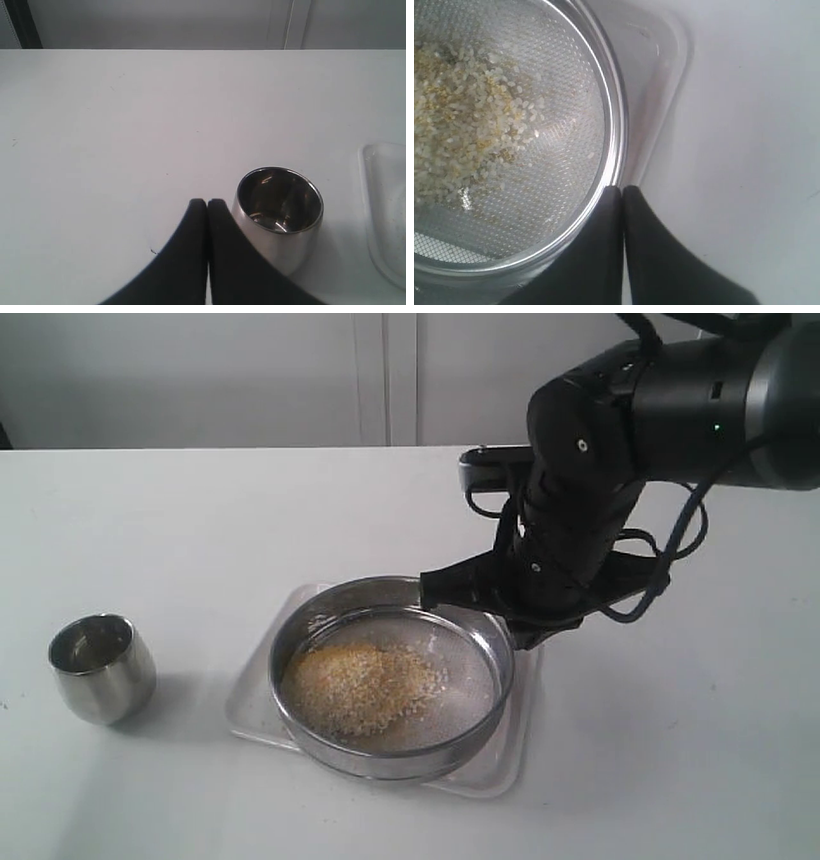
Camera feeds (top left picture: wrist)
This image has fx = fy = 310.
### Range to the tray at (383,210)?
The range from the camera to the tray at (383,210) is 0.323 m.

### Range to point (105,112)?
The range from the camera to point (105,112) is 0.463 m.

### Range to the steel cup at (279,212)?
The range from the camera to the steel cup at (279,212) is 0.291 m.

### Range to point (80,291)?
The range from the camera to point (80,291) is 0.255 m.

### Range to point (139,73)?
The range from the camera to point (139,73) is 0.564 m.

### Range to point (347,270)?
The range from the camera to point (347,270) is 0.275 m.

